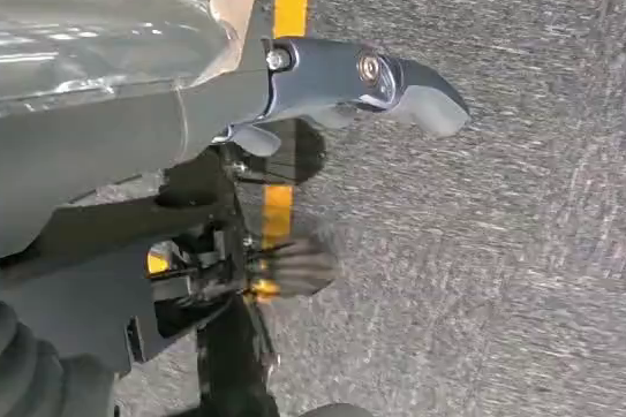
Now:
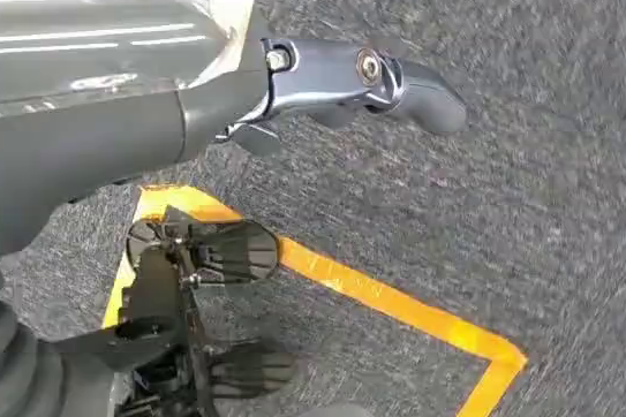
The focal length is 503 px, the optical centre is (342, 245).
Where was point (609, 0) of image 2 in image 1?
out of view
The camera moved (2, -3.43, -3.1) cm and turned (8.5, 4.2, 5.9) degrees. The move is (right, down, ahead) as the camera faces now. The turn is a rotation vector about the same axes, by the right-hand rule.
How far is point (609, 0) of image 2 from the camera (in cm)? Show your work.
In image 1: out of view, so can't triangulate
Depth by eye ≈ 69.6 cm
